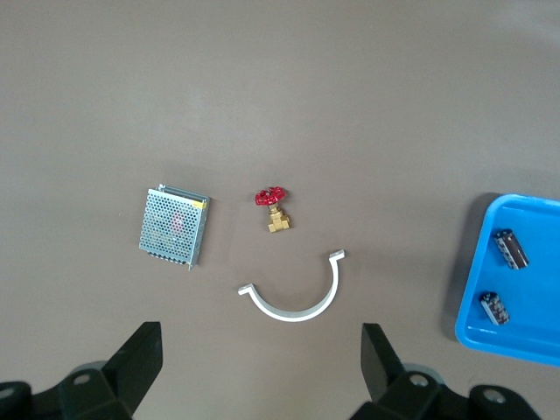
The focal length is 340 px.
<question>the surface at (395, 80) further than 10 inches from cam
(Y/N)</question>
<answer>Y</answer>
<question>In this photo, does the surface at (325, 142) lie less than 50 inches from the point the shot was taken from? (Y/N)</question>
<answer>Y</answer>
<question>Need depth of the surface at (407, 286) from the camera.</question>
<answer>23.1 inches</answer>
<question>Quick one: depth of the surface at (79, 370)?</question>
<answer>4.2 inches</answer>
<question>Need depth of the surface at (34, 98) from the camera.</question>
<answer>24.2 inches</answer>
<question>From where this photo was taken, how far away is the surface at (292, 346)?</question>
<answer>24.7 inches</answer>
